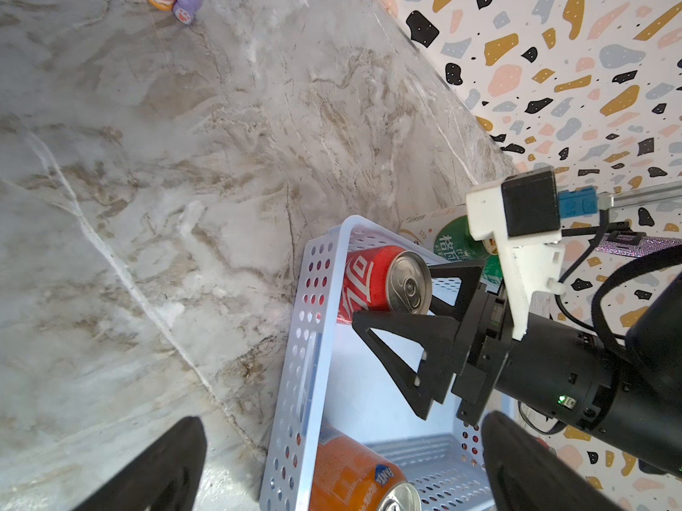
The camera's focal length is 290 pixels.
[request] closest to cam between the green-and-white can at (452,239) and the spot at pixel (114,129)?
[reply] spot at pixel (114,129)
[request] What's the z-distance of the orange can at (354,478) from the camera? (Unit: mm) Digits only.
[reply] 205
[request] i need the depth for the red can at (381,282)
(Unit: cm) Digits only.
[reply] 20.8
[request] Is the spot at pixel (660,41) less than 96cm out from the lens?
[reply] yes
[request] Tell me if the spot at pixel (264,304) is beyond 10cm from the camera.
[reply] yes
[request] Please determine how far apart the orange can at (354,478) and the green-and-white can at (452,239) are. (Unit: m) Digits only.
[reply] 0.234
